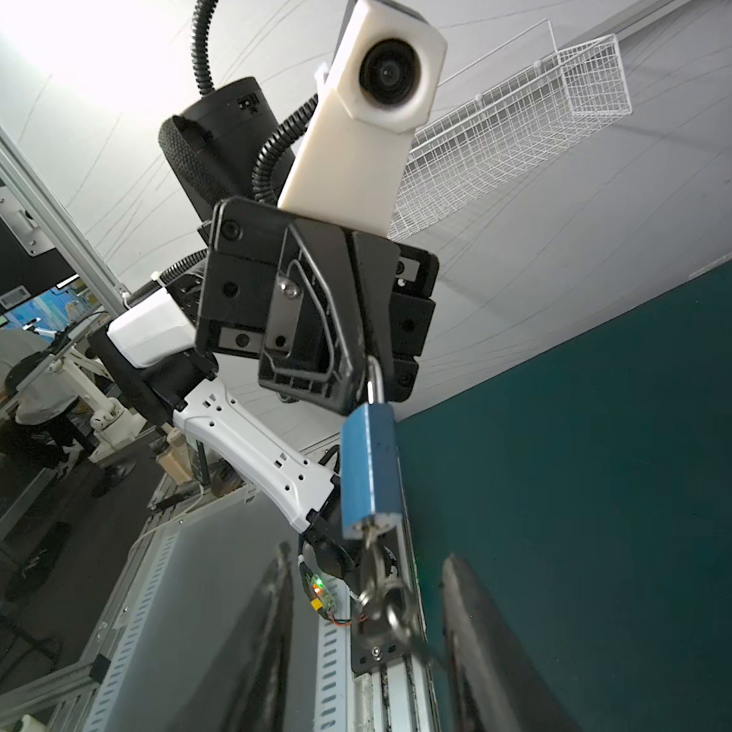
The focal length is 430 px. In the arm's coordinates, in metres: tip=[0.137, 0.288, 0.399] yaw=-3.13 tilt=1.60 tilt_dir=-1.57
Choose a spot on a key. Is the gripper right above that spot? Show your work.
Key: pixel (385, 599)
Going straight down, the gripper lands: below the picture
Error right in the picture ≈ 0.008 m
Error up in the picture ≈ -0.011 m, after correcting for the viewing angle (in raw pixels, the point is above the landing spot)
Picture right, in the arm's axes = (cos(yaw), sin(yaw)) = (cos(-3.13), sin(-3.13)) = (-1.000, -0.012)
Picture up, in the arm's axes = (-sin(yaw), cos(yaw)) = (0.012, -1.000)
Move = error right · picture right + error up · picture up = 0.008 · (-1.000, -0.012) + (-0.011) · (0.012, -1.000) = (-0.008, 0.011) m
Target = tip + move = (0.137, 0.288) + (-0.008, 0.011) = (0.129, 0.299) m
Length of the move = √((-0.008)² + 0.011²) = 0.014 m
Lined up (within 0.02 m)? 0.014 < 0.02, so yes
